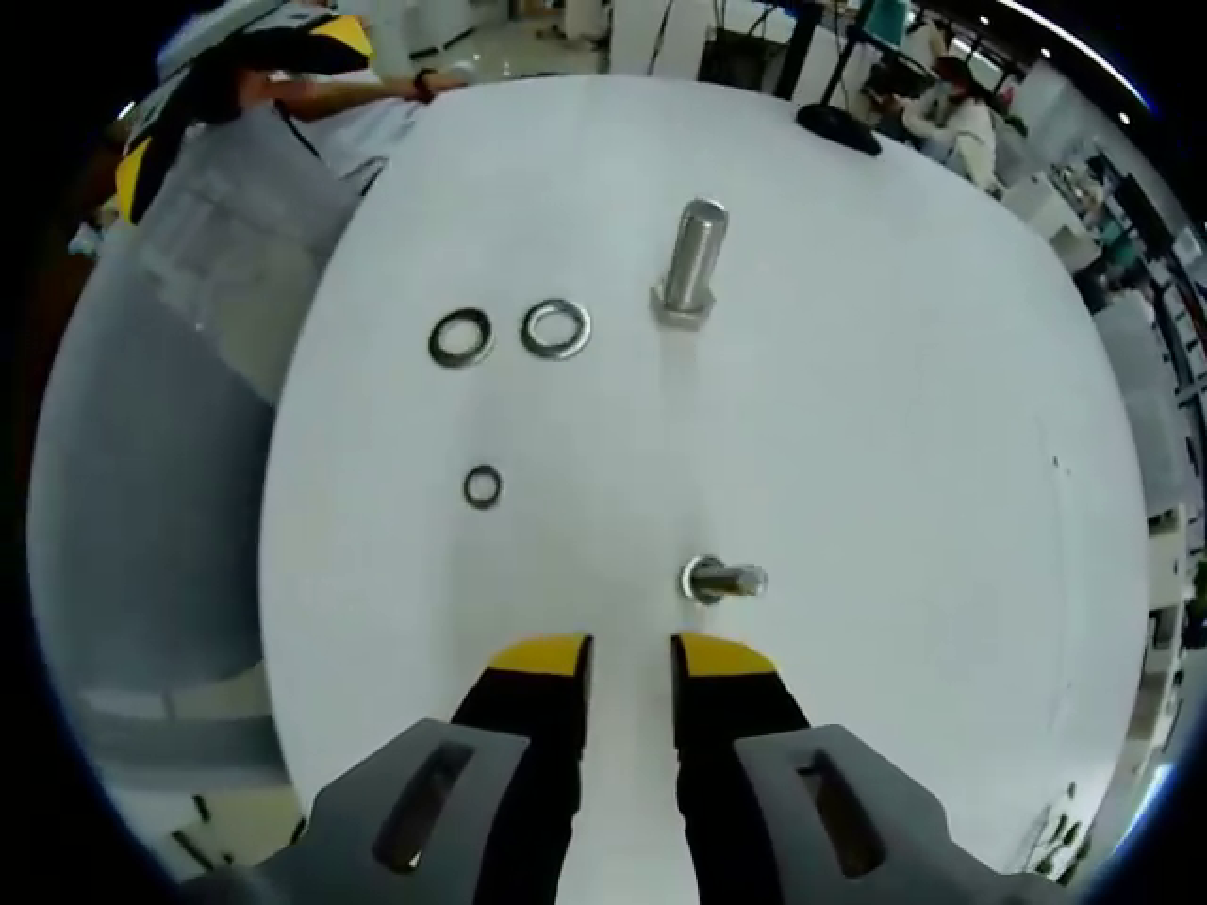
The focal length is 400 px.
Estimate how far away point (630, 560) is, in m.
0.16
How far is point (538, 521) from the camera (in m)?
0.16
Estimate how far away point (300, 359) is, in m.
0.18
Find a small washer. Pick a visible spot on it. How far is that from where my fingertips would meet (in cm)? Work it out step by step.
Where the fingertips would meet: at (630, 643), depth ~ 12.5 cm
Small washer: at (555, 306), depth ~ 19.1 cm
Forward = object depth - fingertip depth = 19.1 - 12.5 = 6.6 cm
Right of the fingertips ~ -3.6 cm
Down from the fingertips ~ -14.0 cm
Distance = sqrt(forward**2 + right**2 + down**2) = sqrt(6.6**2 + (-3.6)**2 + (-14.0)**2) = 15.9 cm
